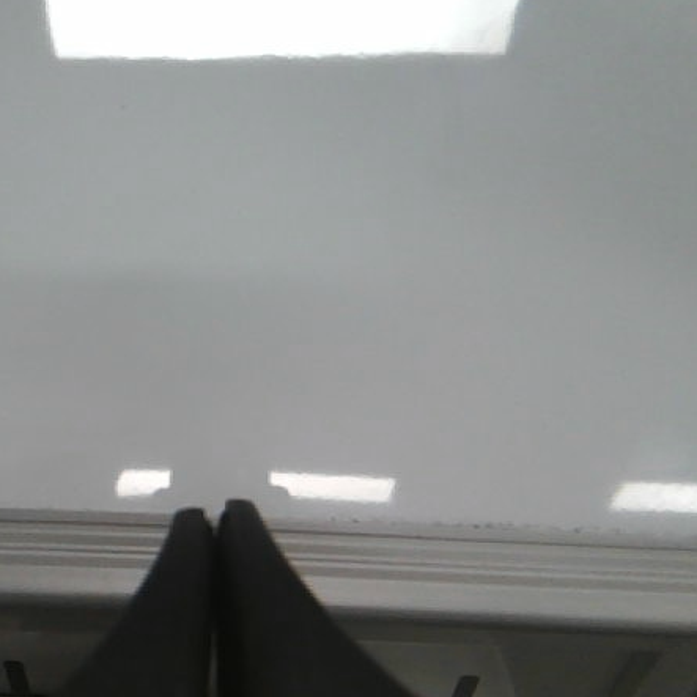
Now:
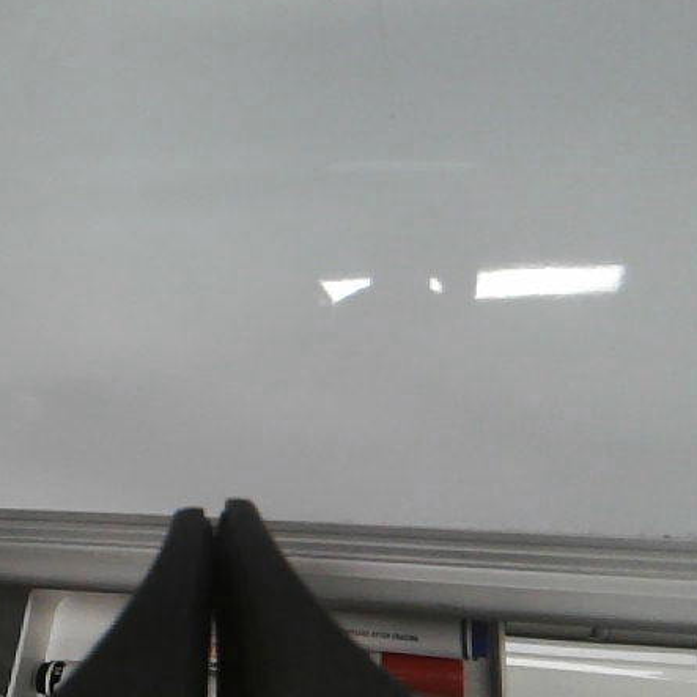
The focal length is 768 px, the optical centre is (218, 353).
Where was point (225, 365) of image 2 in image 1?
out of view
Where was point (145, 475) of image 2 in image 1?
out of view
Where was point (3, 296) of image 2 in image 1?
out of view
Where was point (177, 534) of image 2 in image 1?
on the gripper
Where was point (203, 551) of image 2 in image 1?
on the gripper
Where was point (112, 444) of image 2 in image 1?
out of view
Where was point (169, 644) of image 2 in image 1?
on the gripper
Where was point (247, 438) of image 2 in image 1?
out of view
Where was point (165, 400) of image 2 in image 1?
out of view
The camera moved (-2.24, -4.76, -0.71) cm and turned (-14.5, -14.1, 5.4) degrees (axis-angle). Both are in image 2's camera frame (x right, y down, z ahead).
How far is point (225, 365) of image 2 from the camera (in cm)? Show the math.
In image 1: out of view, so can't triangulate
Depth by eye ≈ 19.9 cm
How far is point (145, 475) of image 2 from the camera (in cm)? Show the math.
In image 1: out of view, so can't triangulate
Depth by eye ≈ 20.0 cm
